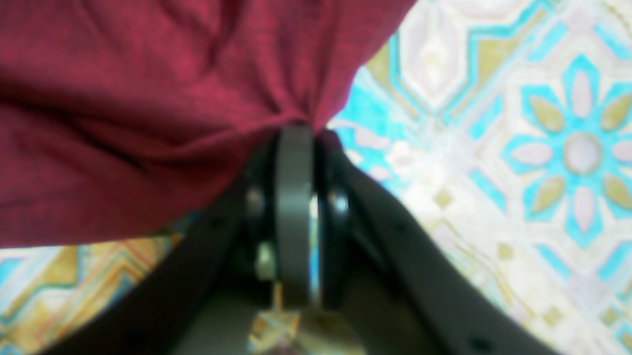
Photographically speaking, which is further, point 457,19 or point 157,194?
point 457,19

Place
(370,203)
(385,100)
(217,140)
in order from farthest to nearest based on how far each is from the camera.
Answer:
1. (385,100)
2. (217,140)
3. (370,203)

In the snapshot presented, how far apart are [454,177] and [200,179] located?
0.099 metres

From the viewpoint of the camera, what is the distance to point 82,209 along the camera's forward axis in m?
0.140

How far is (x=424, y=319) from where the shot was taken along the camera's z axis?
6.0 centimetres

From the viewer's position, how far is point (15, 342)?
156 millimetres

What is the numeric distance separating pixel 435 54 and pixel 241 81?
0.079m

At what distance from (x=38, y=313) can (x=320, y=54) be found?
0.141m

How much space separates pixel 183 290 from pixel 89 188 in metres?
0.094

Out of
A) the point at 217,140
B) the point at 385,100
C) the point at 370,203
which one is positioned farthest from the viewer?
the point at 385,100

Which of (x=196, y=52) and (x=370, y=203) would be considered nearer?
(x=370, y=203)

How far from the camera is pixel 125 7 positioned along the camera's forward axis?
0.148 metres

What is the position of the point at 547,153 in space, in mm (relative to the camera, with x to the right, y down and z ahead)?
(94, -10, 176)

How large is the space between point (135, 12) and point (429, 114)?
116 millimetres

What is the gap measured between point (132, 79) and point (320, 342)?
0.120m

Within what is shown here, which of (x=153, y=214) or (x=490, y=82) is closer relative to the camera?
(x=153, y=214)

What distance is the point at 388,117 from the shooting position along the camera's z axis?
17.0 centimetres

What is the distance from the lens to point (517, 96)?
6.90 inches

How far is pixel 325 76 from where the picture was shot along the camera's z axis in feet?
0.473

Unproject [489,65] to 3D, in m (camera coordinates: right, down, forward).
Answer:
(0.069, -0.045, 0.174)

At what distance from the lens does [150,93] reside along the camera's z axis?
139 millimetres

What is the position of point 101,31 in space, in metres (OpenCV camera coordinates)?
(-0.073, -0.050, 0.144)

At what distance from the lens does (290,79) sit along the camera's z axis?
0.143 meters
